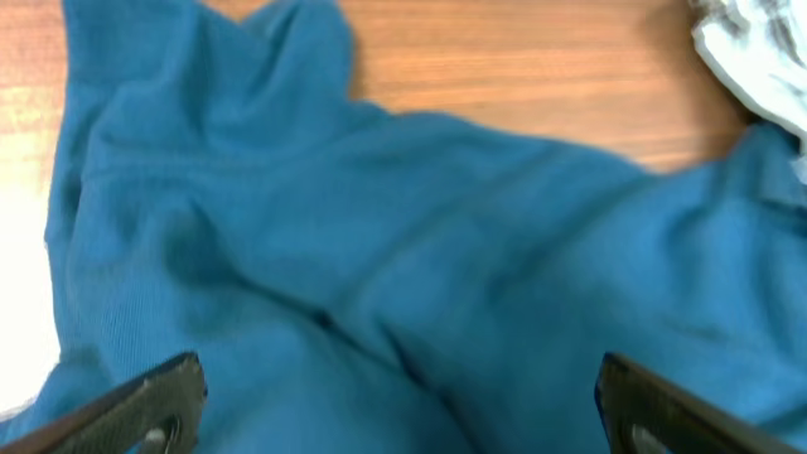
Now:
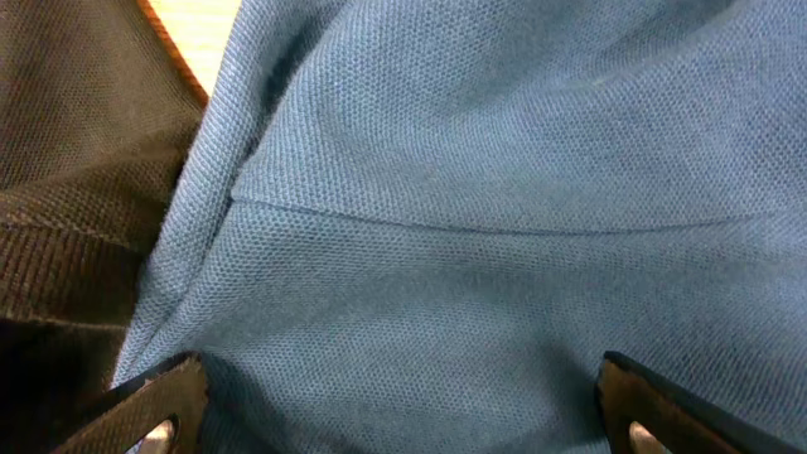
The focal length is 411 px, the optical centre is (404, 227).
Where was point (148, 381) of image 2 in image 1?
on the gripper
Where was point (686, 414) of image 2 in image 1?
on the gripper
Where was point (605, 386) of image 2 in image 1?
on the gripper
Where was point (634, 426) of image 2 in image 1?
on the gripper
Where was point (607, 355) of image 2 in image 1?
on the gripper
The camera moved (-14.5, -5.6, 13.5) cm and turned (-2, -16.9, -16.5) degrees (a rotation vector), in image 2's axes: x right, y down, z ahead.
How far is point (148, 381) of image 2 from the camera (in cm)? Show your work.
In image 1: it moves with the camera, so can't triangulate
Depth by eye ≈ 7.6 cm
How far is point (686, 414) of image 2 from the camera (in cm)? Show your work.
In image 1: it moves with the camera, so can't triangulate
Depth by eye ≈ 6.6 cm
